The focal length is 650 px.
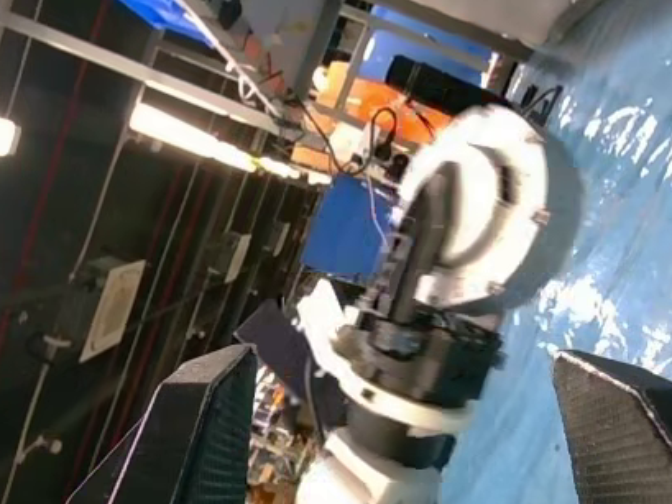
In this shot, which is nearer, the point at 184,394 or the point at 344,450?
the point at 184,394

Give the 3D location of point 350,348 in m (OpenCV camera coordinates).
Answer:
(0.007, 0.043, 0.282)

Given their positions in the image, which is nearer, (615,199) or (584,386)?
(584,386)

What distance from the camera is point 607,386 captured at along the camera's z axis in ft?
0.281

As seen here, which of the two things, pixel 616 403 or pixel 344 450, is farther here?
pixel 344 450

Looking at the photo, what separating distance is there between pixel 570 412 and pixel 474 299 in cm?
14.4

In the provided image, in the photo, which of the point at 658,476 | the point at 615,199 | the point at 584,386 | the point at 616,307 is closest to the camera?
the point at 658,476

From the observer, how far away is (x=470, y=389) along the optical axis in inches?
10.61

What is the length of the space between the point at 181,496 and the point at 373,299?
21.3 centimetres

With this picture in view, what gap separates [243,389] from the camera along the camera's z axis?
0.091 m

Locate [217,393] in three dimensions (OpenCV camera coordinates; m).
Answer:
(-0.015, 0.018, 0.079)

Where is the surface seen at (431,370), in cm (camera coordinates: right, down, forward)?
(3.8, 4.8, 25.8)

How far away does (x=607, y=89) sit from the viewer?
67.6 cm

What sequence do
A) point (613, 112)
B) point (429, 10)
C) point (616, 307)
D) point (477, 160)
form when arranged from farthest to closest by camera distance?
point (429, 10) > point (613, 112) > point (616, 307) > point (477, 160)

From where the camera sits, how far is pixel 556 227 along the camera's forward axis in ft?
0.738

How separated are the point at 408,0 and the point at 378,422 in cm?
114.3

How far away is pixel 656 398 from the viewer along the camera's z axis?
0.252ft

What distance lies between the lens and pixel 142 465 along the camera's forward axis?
2.65 inches

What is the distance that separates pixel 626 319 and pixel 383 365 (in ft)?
0.738

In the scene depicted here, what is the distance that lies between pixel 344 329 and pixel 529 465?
26.3 cm

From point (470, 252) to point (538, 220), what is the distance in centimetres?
2.9

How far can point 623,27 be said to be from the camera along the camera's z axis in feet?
2.335

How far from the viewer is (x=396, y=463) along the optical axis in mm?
279
